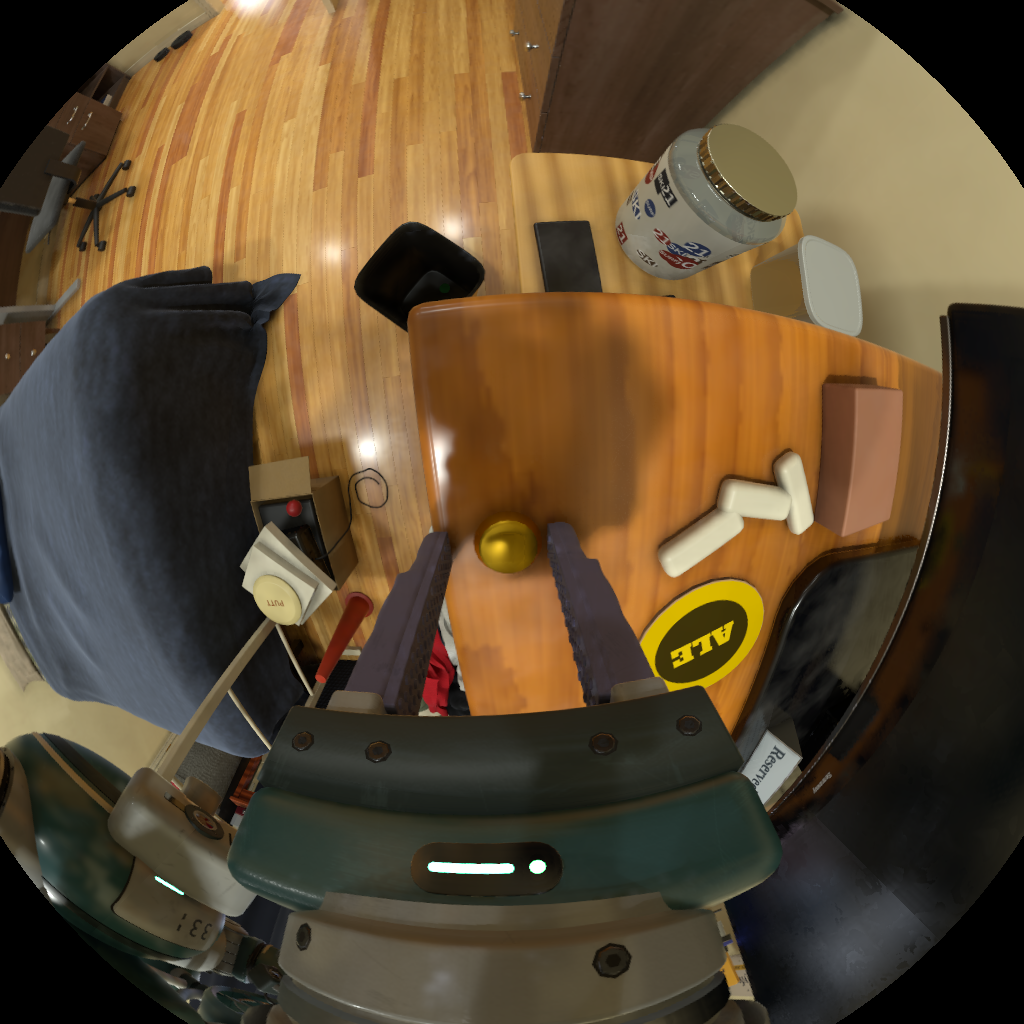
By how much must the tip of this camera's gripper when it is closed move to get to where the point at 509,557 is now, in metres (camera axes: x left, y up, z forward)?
(-0.005, -0.006, -0.002)

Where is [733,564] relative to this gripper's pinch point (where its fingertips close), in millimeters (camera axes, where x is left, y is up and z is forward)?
(-132, -15, 13)

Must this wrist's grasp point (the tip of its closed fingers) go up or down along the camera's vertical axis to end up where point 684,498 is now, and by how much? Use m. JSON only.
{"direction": "up", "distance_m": 0.021}

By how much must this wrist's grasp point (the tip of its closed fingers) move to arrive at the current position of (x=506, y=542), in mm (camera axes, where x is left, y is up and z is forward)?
(-4, 1, -5)

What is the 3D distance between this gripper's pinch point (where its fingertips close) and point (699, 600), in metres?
0.119

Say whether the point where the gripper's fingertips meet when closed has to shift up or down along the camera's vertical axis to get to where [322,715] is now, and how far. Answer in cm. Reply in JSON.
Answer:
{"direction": "down", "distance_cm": 2.4}

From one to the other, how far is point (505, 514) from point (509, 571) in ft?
0.089

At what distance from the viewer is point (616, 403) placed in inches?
5.86

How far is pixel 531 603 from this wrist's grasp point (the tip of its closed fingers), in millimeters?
38

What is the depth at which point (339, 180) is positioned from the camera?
0.772 metres

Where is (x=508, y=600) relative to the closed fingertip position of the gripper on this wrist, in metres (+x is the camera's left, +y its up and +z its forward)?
(-0.004, -0.030, 0.013)

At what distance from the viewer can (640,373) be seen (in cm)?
14.5

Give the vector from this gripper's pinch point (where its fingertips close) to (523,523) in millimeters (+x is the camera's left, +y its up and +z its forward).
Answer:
(-11, 10, -6)

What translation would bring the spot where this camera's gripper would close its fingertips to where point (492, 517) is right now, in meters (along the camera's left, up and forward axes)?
(0.003, 0.012, -0.004)

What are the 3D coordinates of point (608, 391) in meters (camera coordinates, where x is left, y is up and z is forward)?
(-0.041, 0.052, 0.147)

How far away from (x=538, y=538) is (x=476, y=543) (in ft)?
0.093

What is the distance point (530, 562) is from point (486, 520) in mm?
28

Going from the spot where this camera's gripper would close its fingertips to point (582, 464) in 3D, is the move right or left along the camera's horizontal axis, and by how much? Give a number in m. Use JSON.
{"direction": "right", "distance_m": 0.037}

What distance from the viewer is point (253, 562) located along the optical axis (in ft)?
2.799

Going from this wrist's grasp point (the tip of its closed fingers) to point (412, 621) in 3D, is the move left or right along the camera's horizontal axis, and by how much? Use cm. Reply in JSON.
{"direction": "left", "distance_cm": 2.3}
